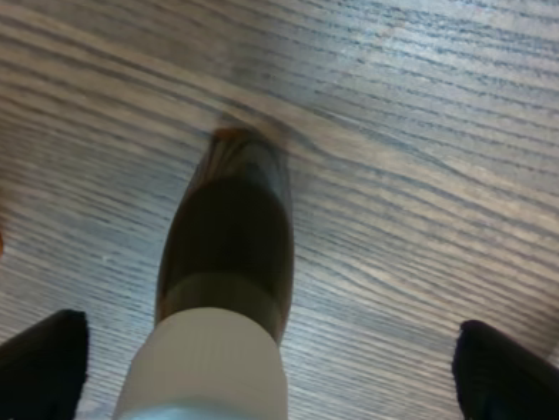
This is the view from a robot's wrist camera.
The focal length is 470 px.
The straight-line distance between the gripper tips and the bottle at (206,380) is 0.027 metres.
